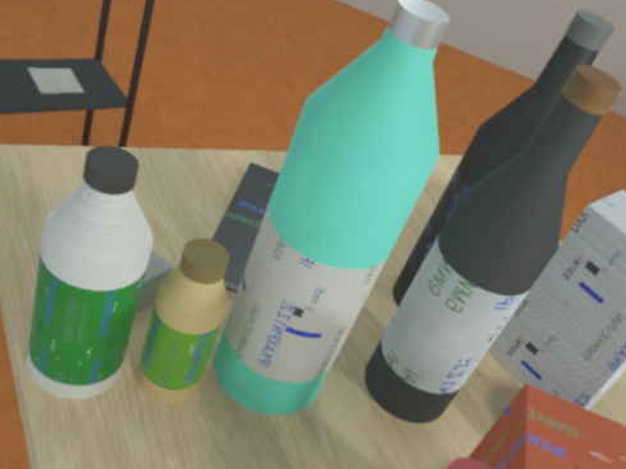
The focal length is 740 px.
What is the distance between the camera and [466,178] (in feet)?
2.016

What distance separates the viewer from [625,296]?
0.585m

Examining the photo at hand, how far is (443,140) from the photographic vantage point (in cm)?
285.1

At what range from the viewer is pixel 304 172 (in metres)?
0.443

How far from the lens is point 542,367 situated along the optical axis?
2.150 feet

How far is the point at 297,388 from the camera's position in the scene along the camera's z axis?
544mm

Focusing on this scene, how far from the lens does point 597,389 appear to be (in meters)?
0.621

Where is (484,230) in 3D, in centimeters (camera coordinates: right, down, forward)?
(11.3, -0.3, 49.0)

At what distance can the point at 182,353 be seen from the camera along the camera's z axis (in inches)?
19.93

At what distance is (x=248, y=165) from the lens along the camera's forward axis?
785 millimetres

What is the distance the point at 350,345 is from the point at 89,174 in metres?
0.300

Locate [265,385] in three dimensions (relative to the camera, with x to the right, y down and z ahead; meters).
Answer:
(-0.035, 0.110, 0.539)

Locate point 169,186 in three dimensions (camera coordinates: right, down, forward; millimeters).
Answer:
(-140, -47, 732)
